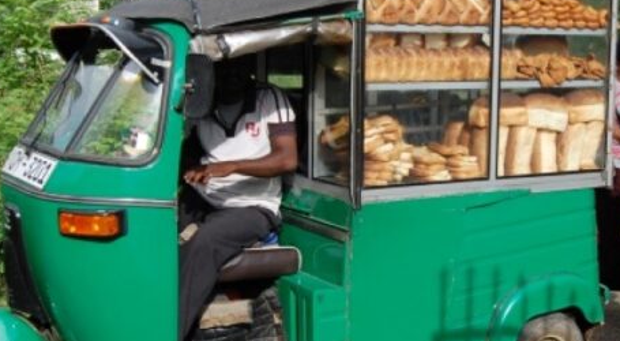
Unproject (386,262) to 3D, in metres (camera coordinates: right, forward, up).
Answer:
(0.34, 4.44, -0.40)

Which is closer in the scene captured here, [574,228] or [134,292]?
[134,292]

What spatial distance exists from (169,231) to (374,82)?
108 cm

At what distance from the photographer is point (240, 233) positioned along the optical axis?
447 centimetres

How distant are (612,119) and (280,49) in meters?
1.72

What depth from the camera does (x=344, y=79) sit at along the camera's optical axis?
177 inches

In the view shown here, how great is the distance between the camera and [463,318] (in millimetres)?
4665

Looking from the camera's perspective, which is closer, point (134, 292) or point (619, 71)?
point (134, 292)

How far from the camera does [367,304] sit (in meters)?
4.42

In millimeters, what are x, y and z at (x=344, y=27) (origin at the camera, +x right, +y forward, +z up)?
(144, 4199, 602)

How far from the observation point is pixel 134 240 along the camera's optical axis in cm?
404

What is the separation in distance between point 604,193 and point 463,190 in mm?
1716

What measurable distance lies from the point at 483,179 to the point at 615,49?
98 centimetres

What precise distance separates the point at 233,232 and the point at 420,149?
94 cm

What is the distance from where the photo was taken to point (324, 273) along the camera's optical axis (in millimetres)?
4543

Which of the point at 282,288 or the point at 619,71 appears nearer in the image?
the point at 282,288

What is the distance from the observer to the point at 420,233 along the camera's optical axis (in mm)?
4495

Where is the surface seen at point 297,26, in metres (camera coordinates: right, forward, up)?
(-0.05, 4.19, 0.60)

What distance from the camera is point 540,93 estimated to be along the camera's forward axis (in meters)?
4.81

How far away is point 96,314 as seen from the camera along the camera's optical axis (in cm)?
411

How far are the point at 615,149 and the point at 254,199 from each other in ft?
7.62
